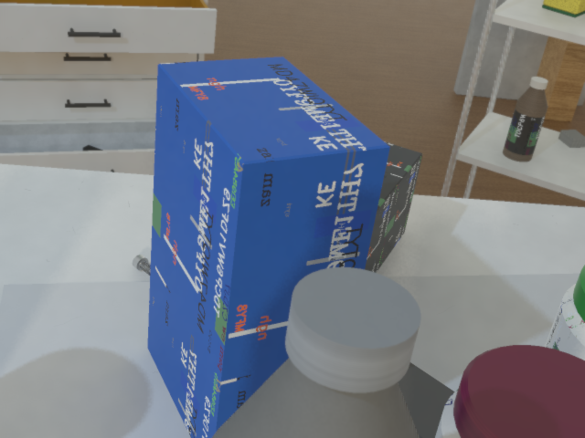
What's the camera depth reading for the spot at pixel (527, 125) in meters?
1.480
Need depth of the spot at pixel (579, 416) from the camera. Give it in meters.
0.269
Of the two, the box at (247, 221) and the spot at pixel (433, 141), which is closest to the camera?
box at (247, 221)
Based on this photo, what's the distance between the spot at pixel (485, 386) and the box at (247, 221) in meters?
0.107
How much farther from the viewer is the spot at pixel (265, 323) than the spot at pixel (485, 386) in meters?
0.065
